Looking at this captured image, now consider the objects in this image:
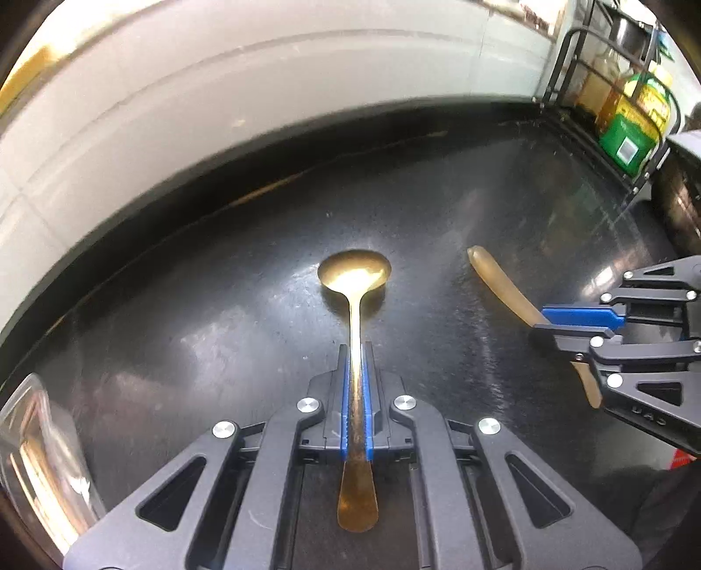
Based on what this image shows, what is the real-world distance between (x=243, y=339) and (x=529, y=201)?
0.267m

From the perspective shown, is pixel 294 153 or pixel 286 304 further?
pixel 294 153

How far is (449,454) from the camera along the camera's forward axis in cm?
5.6

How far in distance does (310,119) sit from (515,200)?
0.194 meters

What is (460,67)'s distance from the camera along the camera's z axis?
20.0 cm

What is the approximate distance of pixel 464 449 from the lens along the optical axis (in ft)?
0.205

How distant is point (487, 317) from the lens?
153 millimetres

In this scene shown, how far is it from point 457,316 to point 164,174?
22.3 cm

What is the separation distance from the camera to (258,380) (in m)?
0.132

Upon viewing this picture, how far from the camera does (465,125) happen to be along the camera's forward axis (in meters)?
0.261

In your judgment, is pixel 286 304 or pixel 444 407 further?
pixel 286 304

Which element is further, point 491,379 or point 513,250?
point 513,250

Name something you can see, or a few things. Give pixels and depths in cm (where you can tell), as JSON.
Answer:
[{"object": "black countertop", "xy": [438, 211], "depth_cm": 19.4}, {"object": "rack", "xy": [614, 123]}, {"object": "spoon", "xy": [355, 272], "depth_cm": 15.1}, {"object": "container", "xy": [40, 439]}]

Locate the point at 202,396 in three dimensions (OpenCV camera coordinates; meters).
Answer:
(-0.083, 0.062, 0.125)

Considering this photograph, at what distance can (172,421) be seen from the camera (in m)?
0.116

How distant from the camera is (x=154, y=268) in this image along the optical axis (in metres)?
0.162

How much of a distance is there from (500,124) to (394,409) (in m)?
0.393

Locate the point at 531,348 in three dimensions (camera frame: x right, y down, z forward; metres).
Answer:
(0.118, 0.042, 0.143)
